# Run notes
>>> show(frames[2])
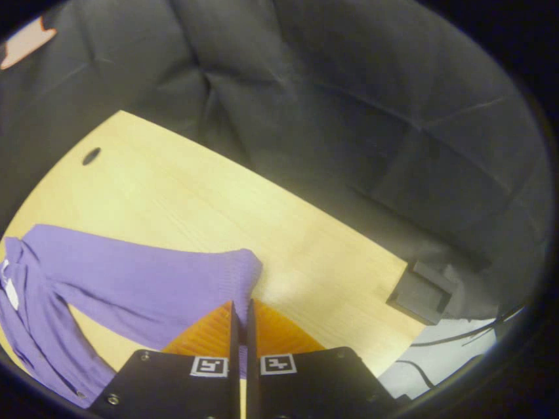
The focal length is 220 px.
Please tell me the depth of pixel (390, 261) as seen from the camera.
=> Relative to the camera, pixel (390, 261) sits at a depth of 175 millimeters.
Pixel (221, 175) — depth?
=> Pixel (221, 175) lies at roughly 232 millimeters from the camera.
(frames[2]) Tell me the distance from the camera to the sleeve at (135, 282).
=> The distance between the lens and the sleeve at (135, 282) is 162 millimeters.
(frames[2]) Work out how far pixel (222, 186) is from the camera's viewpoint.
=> Looking through the camera, pixel (222, 186) is about 224 millimeters away.
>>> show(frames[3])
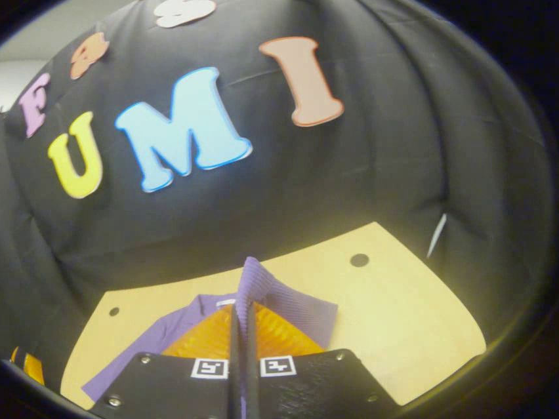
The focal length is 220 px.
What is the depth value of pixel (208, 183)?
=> The camera sees pixel (208, 183) at a depth of 533 millimeters.
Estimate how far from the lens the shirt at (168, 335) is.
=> The range from the camera to the shirt at (168, 335) is 376 millimeters.
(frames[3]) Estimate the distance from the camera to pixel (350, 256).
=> Pixel (350, 256) has a depth from the camera of 555 millimeters.
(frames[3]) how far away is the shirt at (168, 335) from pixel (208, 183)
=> The distance of pixel (208, 183) from the shirt at (168, 335) is about 469 millimeters.
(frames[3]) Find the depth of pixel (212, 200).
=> The photo places pixel (212, 200) at a depth of 555 millimeters.
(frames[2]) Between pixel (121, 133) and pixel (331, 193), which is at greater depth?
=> Depth comparison of pixel (121, 133) and pixel (331, 193): the farther is pixel (331, 193).
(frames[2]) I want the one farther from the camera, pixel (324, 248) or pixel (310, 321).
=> Depth comparison of pixel (324, 248) and pixel (310, 321): the farther is pixel (324, 248).
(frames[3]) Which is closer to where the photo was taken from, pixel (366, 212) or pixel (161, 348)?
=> From the camera's viewpoint, the closer of pixel (366, 212) and pixel (161, 348) is pixel (161, 348).
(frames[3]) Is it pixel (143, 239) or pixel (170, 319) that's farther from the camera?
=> Measured from the camera, the farther of pixel (143, 239) and pixel (170, 319) is pixel (143, 239).
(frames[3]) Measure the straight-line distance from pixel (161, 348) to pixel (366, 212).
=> Going straight from pixel (161, 348) to pixel (366, 212) covers 732 millimeters.
